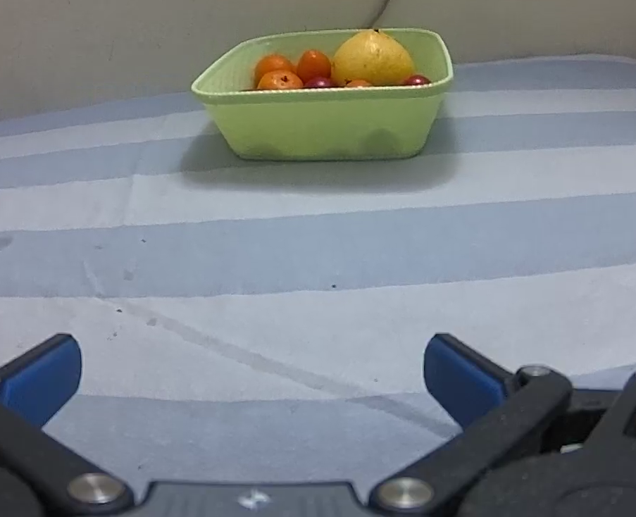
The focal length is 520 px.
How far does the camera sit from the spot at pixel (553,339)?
21.7 cm
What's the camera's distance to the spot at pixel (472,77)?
46.9 cm
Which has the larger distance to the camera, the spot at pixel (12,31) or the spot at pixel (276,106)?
the spot at pixel (12,31)
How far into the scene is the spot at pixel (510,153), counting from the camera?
34.4 cm
